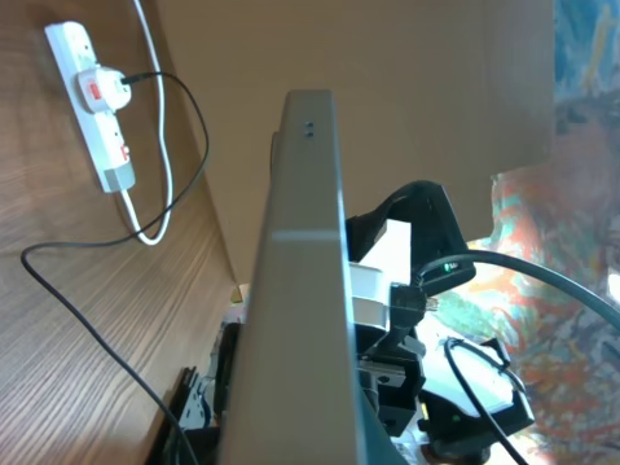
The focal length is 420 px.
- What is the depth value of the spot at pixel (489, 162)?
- 36.9 inches
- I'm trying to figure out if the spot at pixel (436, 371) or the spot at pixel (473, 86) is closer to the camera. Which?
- the spot at pixel (436, 371)
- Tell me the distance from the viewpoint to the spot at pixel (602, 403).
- 121.2 inches
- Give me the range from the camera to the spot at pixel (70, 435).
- 15.9 inches
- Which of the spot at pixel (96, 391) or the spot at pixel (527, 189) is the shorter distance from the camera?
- the spot at pixel (96, 391)
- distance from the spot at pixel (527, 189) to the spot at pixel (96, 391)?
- 96.2 inches
